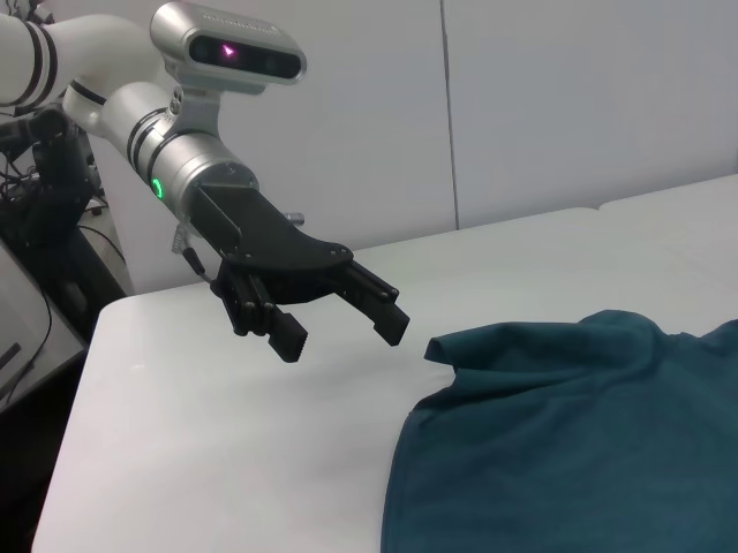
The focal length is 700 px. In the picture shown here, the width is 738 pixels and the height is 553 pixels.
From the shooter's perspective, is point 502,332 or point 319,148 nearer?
point 502,332

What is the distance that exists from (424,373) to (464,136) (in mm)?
344

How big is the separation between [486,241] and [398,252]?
0.333 ft

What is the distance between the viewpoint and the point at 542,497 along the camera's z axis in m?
0.425

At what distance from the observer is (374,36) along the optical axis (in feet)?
2.392

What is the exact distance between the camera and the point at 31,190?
4.819ft

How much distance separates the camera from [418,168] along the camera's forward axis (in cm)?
80.9

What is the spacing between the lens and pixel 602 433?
46.9 cm

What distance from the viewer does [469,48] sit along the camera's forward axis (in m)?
0.759

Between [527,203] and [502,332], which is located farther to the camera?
[527,203]

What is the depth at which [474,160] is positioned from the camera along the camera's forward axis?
821 mm

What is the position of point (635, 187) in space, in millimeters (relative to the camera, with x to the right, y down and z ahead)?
(326, -115, 884)

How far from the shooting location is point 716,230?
745mm

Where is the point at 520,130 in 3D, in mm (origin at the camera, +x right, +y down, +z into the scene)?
(168, -172, 817)

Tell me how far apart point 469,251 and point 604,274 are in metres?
0.156

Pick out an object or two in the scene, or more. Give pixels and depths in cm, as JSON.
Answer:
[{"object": "shirt", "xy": [577, 437], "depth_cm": 47.1}]

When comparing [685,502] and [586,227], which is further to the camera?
[586,227]

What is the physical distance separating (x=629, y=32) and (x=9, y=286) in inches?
55.20
